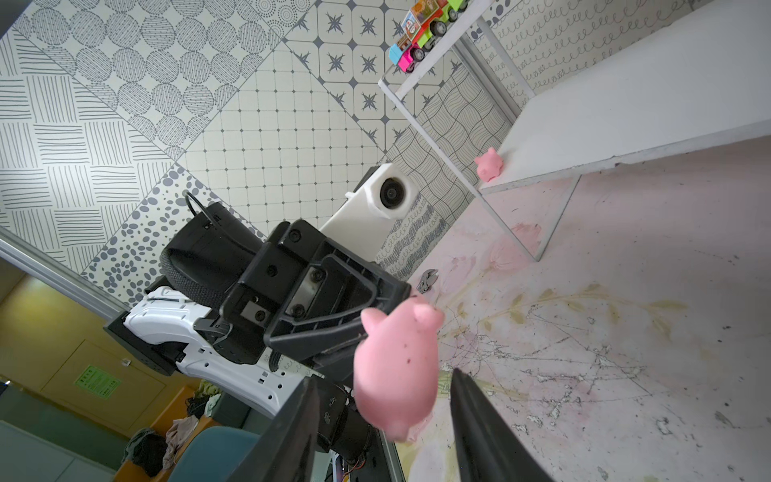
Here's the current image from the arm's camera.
Lateral shift needed to align the end effector with the thin leg located at (386, 89)? I need it in meters. Number only. Count right as positive. +0.003
Report the horizontal and vertical correction that brings the gripper in line with the pink pig located at (397, 355). I need it in meters. Number only. Positive means right and up. [+0.005, +0.015]
Would the thin leg located at (386, 89) remain out ahead of the end effector after it moves 0.5m forward? No.
Please tell me the depth of the pink pig located at (397, 355) as seen from the camera. I need it in meters. Number only. 0.089
